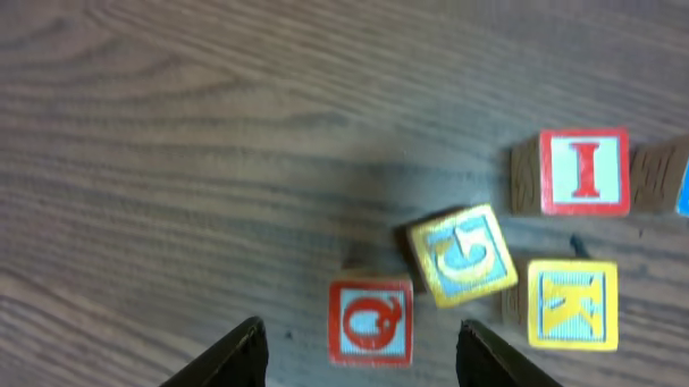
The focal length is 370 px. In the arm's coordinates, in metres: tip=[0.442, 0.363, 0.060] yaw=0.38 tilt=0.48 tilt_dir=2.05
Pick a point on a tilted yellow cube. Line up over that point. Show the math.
Tilted yellow cube: pixel (460, 255)
Going straight down, the gripper lands at: (364, 308)
Offset right in the picture ≈ 0.033 m
Offset up in the picture ≈ 0.018 m
Picture right, in the arm's axes = (cos(yaw), sin(yaw)) = (cos(0.38), sin(0.38)) = (0.929, 0.371)
Picture up, in the arm's axes = (-sin(yaw), cos(yaw)) = (-0.371, 0.929)
Move = offset right × picture right + offset up × picture up = 0.033 × (0.929, 0.371) + 0.018 × (-0.371, 0.929) = (0.024, 0.029) m
New position = tip + move = (0.442, 0.363) + (0.024, 0.029) = (0.466, 0.392) m
Length of the move = √(0.024² + 0.029²) = 0.038 m
Lined up before moving (within 0.02 m)? 0.038 ≥ 0.02, so no
